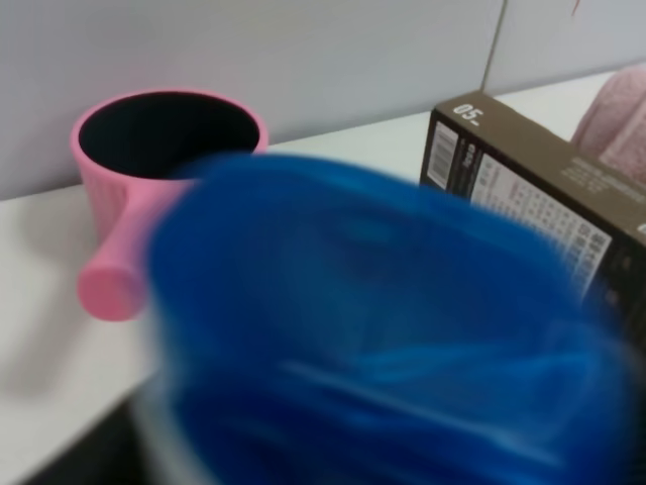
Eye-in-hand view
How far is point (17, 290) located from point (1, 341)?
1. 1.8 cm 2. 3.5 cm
2
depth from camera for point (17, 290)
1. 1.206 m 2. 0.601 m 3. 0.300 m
3
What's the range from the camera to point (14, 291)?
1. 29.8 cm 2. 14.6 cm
1
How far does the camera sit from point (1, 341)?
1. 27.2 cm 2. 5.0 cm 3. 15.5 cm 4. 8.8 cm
1
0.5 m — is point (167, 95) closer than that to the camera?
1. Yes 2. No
1
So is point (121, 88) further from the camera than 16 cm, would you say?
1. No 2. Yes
2
